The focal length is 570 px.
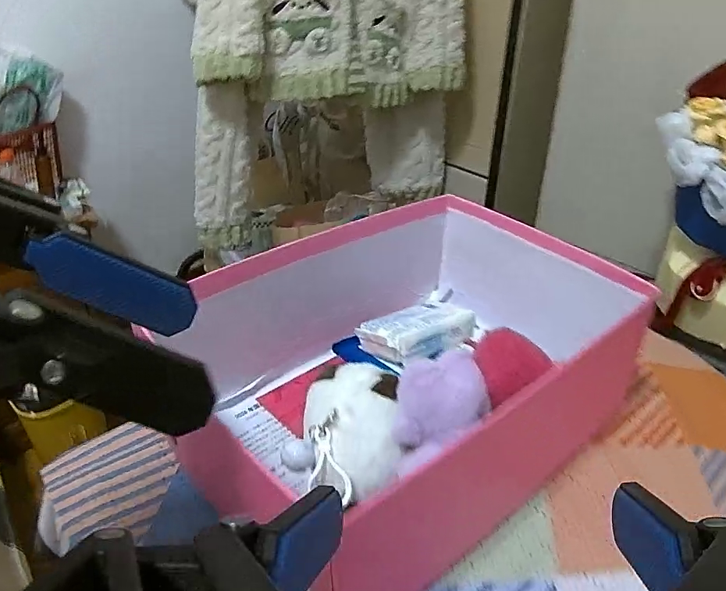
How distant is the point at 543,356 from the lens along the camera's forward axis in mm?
359

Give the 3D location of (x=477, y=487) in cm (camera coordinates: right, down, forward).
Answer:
(5.5, 9.5, 27.5)

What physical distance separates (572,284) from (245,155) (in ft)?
2.760

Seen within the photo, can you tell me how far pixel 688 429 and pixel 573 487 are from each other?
13.2 cm

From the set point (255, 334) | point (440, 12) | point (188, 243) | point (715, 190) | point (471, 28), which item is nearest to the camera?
point (255, 334)

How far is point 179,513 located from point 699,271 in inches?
28.11

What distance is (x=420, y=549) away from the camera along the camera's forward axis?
26.1 centimetres

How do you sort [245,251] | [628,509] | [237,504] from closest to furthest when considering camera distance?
[628,509]
[237,504]
[245,251]

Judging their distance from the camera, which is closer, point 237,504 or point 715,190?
point 237,504

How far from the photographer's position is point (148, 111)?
4.945 ft

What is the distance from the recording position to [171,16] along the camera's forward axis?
1417 mm

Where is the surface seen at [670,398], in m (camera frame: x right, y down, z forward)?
(0.260, 0.085, 0.442)

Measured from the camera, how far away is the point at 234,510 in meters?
0.296

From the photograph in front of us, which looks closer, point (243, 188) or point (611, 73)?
point (611, 73)

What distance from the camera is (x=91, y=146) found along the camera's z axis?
1.442 metres

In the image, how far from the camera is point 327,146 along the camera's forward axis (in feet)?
5.204

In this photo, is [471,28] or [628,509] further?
[471,28]

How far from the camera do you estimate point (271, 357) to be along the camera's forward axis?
43.2 centimetres

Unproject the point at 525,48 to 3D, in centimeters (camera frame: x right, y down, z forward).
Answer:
(32.7, -54.1, 114.9)

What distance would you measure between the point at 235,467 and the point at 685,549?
8.34 inches

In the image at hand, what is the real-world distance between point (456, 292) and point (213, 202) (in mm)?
742

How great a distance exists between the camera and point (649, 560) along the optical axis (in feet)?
0.327

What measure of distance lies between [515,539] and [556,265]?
0.683ft
